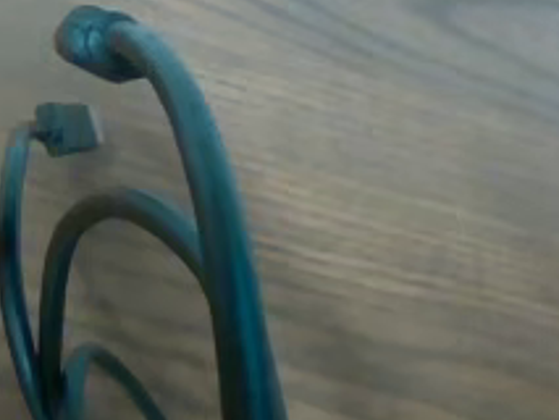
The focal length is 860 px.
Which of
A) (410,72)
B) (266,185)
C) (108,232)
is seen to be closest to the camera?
(108,232)

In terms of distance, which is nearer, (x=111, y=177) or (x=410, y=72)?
(x=111, y=177)

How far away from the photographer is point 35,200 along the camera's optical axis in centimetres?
31.3

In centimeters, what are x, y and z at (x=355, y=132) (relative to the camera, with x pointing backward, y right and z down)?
(-39.1, 3.4, -3.4)

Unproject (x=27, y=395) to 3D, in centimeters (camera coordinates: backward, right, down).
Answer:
(-27.1, -8.1, 6.0)

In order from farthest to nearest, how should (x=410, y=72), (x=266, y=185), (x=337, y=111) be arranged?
(x=410, y=72)
(x=337, y=111)
(x=266, y=185)

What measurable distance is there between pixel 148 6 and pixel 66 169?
0.303 feet

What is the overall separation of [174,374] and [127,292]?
0.04 metres

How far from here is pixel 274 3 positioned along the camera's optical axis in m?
0.41

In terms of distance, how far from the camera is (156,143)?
345mm

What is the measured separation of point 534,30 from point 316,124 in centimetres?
16.9

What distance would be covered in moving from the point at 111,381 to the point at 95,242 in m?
0.05

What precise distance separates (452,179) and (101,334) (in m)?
0.19

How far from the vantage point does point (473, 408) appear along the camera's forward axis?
346 mm

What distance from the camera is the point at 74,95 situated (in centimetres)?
34.1

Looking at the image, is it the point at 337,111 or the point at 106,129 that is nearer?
the point at 106,129

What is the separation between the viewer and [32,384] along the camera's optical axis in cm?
27.6

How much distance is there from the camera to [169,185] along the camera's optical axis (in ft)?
1.11

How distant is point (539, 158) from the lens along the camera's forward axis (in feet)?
1.42

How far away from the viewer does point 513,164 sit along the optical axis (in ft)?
1.38

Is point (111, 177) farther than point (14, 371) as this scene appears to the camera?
Yes

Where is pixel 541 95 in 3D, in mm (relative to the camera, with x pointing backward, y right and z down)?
(-456, 139, -60)

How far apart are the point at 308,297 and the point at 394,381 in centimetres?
4.9
